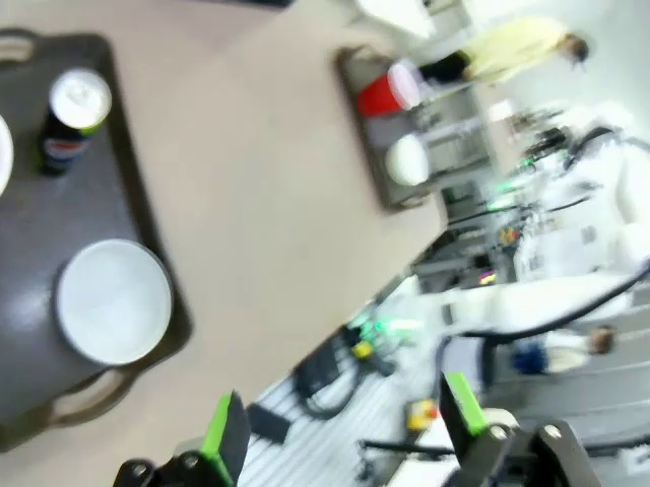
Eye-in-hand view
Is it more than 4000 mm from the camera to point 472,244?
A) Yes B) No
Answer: B)
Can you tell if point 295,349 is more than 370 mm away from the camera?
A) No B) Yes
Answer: B)
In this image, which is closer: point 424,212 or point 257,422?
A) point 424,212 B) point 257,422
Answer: B)
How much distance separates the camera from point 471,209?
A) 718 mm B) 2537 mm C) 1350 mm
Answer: B)
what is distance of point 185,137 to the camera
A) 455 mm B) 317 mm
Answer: A)
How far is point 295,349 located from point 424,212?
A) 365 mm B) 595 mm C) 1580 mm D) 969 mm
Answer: B)
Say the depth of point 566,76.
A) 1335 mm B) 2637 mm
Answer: B)
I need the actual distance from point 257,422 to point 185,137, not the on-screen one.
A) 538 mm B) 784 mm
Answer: A)
